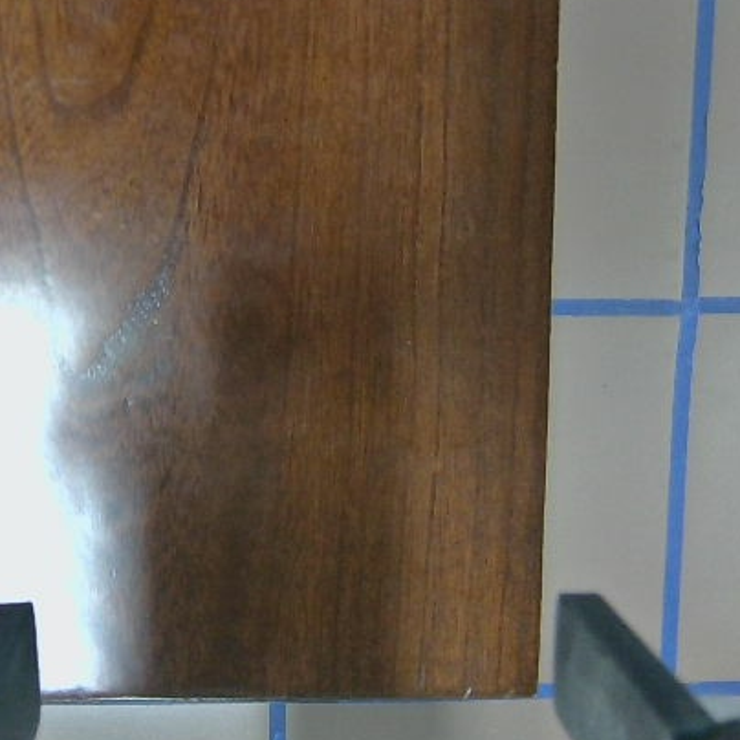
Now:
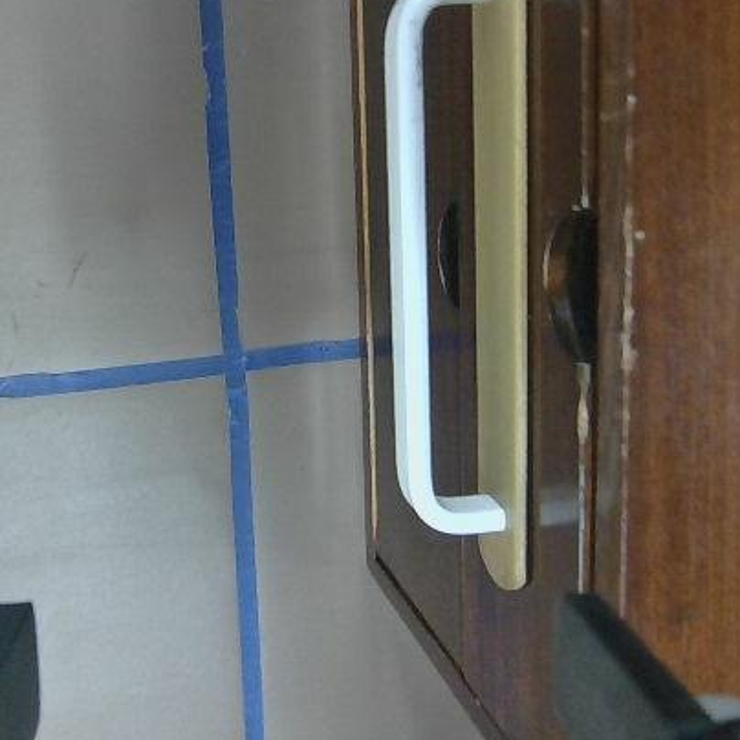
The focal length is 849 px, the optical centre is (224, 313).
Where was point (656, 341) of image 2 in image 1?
out of view
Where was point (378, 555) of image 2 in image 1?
out of view
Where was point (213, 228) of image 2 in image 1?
out of view
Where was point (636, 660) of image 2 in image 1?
on the gripper
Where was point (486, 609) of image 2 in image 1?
out of view
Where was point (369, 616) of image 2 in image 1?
out of view
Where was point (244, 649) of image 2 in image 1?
out of view
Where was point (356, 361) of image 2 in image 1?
out of view
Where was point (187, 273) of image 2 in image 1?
out of view
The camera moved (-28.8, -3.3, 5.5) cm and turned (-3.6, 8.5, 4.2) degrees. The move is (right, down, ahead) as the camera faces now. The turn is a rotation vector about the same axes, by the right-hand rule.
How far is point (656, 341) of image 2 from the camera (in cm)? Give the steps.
Match in image 1: out of view, so can't triangulate
Estimated depth ≈ 20.3 cm
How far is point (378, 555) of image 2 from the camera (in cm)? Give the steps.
Match in image 1: out of view, so can't triangulate
Estimated depth ≈ 42.0 cm
